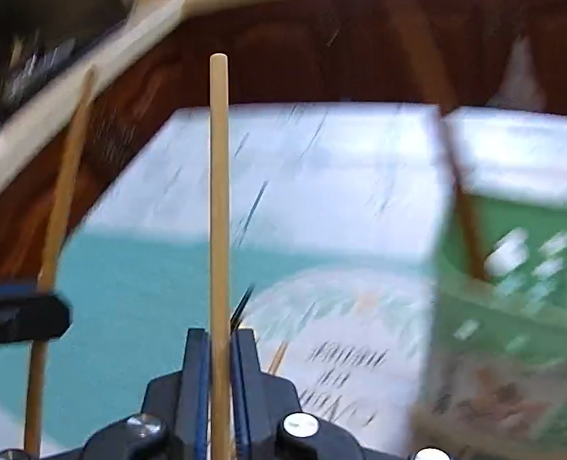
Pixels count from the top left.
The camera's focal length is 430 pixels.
the spot at pixel (105,264) distance from viewpoint (cm):
39.7
the placemat seen at (347,353) → the spot at pixel (163,423) length (cm):
21.8
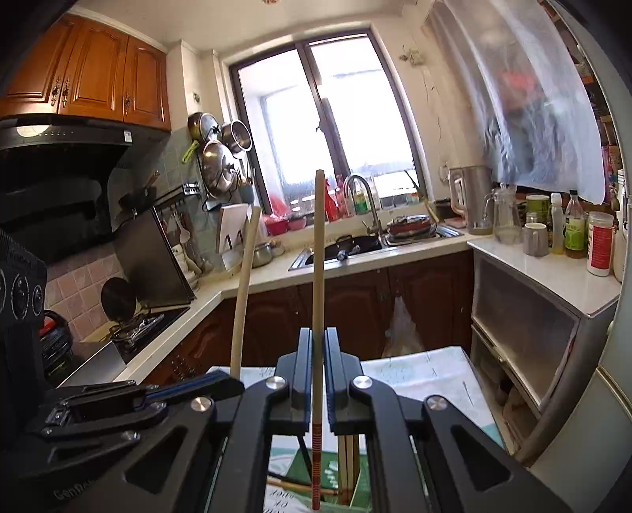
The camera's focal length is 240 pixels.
the spot at pixel (278,109) distance from viewpoint (cm):
136.2
the spot at pixel (201,252) → the kitchen counter seen at (356,261) length (cm):
76.8
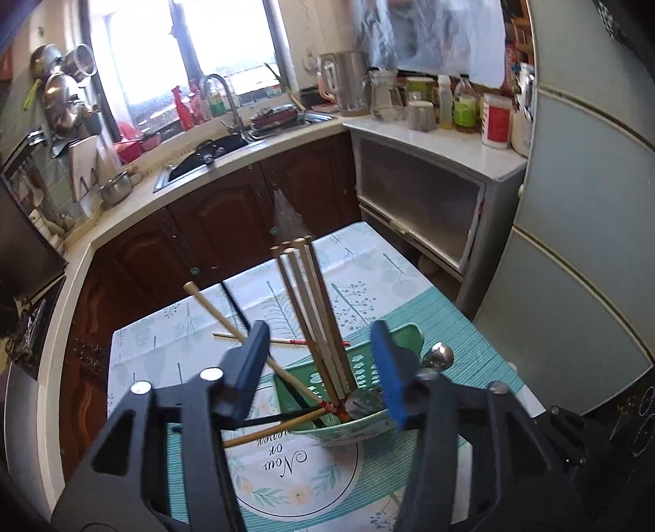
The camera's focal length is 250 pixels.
the table mat seen at (446,319) distance from viewpoint (cm):
32.9
the spot at pixel (332,216) → the table mat seen at (446,319) length (cm):
79.2
